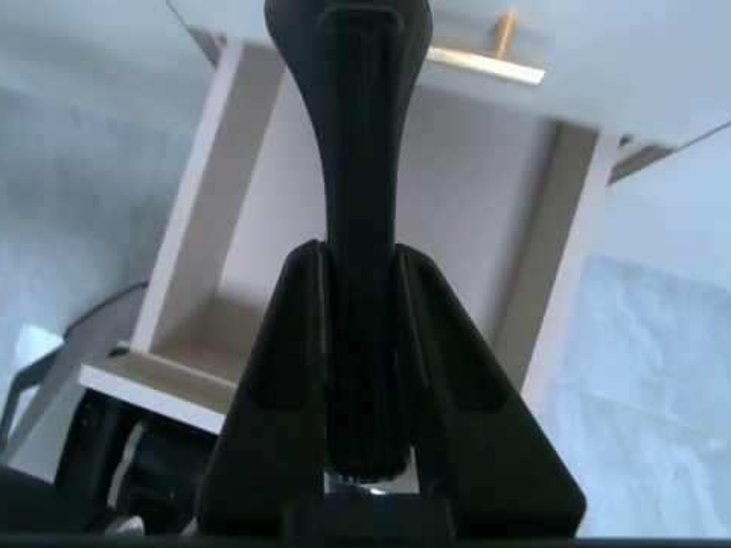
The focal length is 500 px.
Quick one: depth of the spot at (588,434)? Roughly 36.0 inches from the viewpoint.
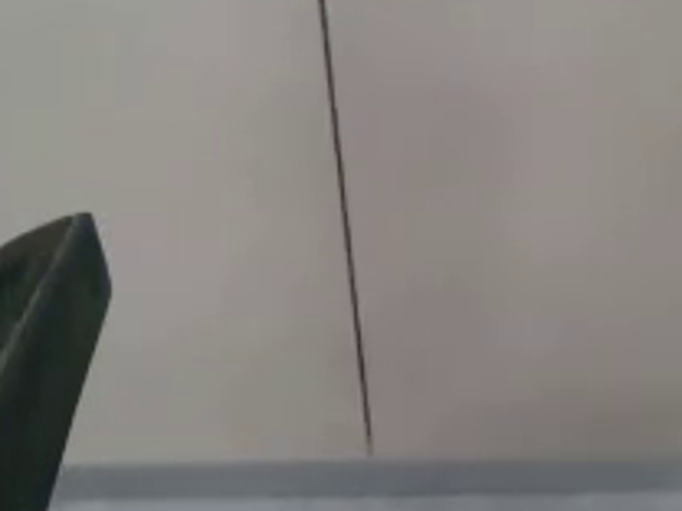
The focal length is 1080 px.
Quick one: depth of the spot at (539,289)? Roughly 25.0 inches from the viewpoint.
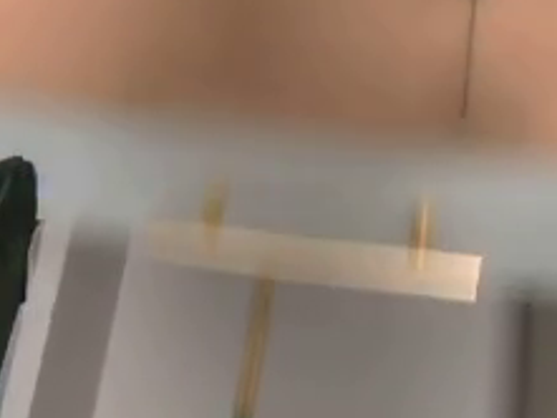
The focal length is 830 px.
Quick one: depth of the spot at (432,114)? Roughly 9.6 inches from the viewpoint.
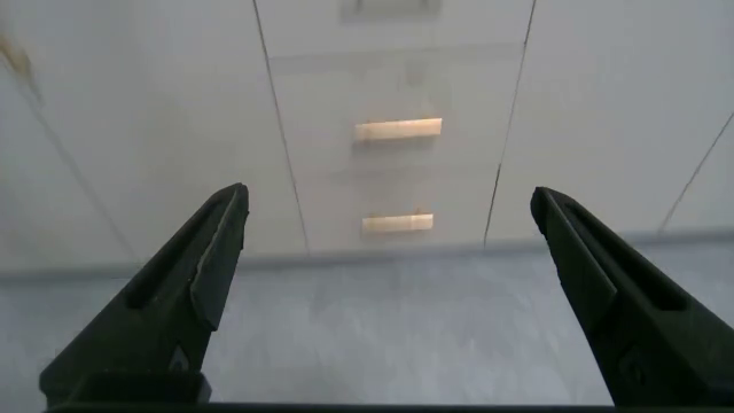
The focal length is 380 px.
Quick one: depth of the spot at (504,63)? Roughly 23.1 inches from the viewpoint.
